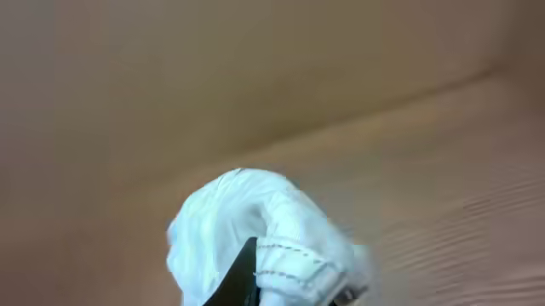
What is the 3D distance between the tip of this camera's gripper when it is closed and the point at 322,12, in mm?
420

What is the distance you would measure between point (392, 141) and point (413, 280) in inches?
10.25

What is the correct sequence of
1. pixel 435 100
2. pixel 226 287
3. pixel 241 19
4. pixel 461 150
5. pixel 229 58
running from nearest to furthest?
pixel 226 287 < pixel 241 19 < pixel 229 58 < pixel 461 150 < pixel 435 100

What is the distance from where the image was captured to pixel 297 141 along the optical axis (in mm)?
610

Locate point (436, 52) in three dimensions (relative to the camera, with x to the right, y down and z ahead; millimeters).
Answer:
(322, -193, 530)

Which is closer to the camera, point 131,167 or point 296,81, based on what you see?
point 296,81

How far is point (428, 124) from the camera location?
22.24 inches

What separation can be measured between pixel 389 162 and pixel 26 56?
0.623m

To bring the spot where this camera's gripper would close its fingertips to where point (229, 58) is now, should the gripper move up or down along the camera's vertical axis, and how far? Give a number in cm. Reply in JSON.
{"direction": "up", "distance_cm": 19.1}

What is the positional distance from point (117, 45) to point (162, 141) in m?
0.229

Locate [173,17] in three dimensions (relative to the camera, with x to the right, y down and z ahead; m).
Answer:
(-0.137, -0.190, 0.388)

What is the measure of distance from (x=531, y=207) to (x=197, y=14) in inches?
23.98

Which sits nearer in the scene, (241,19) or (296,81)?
(241,19)

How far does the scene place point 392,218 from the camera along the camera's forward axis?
488mm

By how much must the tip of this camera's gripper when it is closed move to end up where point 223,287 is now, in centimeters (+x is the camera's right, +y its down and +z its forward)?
(-1.0, -0.5, -3.5)

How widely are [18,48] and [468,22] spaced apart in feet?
2.363

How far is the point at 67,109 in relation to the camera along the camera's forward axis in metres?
0.481

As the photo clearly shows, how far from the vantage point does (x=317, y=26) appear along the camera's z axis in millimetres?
441

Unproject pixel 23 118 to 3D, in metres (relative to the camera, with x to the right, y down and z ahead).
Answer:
(-0.431, -0.058, 0.478)

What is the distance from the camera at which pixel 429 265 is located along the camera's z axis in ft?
1.443

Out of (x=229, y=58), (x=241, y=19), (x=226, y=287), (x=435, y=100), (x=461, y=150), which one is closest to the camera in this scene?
(x=226, y=287)

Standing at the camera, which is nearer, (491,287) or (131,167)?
(491,287)

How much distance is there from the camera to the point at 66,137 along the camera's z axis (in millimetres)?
533

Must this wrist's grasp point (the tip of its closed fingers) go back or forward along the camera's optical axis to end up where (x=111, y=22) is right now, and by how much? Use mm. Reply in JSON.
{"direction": "forward", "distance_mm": 283}

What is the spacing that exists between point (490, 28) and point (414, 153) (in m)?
0.266

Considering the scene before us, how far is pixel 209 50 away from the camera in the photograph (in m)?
0.441

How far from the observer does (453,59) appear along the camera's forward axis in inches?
21.73
